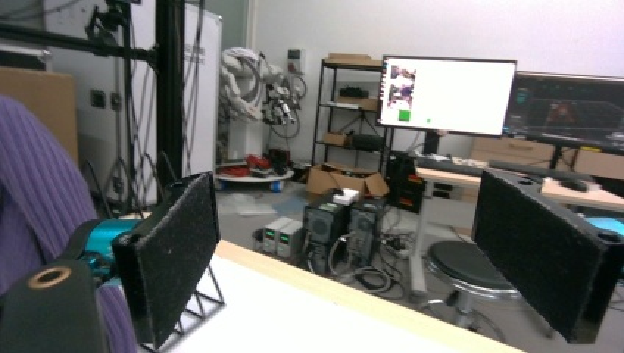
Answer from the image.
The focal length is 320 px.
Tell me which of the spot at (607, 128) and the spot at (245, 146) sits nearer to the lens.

spot at (607, 128)

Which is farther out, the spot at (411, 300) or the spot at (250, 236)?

spot at (250, 236)

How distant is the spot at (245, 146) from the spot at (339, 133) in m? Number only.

1.02

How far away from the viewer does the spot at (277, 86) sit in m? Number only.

3.27

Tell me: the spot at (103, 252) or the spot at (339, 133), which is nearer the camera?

spot at (103, 252)

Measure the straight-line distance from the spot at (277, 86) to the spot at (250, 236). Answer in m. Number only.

1.78

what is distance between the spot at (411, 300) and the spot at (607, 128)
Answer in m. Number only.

1.18

